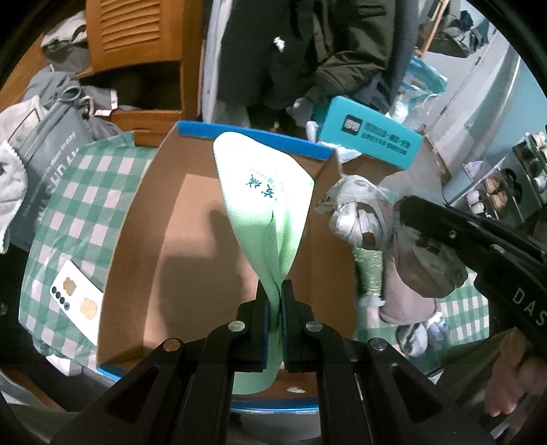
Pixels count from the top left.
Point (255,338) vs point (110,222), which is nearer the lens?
point (255,338)

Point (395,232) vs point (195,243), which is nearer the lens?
point (395,232)

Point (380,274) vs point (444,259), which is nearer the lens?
point (444,259)

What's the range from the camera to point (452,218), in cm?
7.9

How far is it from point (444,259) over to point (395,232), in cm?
3.8

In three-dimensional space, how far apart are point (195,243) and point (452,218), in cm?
29.1

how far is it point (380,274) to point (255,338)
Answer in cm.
30.4

